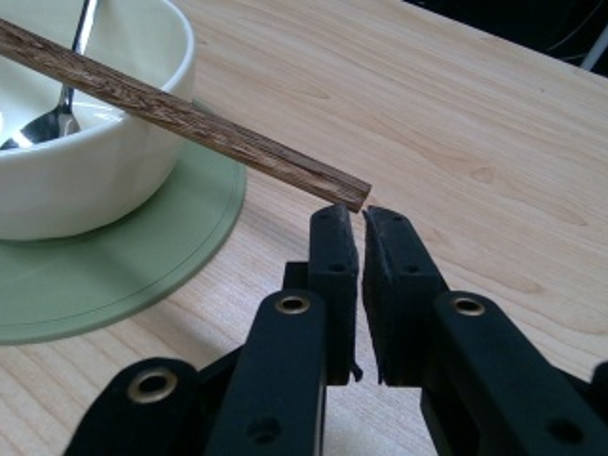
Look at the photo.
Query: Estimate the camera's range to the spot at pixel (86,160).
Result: Approximately 0.121 m.
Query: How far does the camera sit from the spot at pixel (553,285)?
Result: The depth is 0.182 m.
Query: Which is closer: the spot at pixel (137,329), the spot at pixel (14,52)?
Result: The spot at pixel (14,52) is closer.
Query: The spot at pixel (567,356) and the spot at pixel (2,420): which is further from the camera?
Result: The spot at pixel (567,356) is further.
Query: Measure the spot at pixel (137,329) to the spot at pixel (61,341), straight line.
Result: Estimated: 0.025 m.
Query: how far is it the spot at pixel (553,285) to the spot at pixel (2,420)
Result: Around 0.216 m, point to point.
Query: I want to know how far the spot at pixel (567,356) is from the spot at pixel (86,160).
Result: The distance is about 0.187 m.
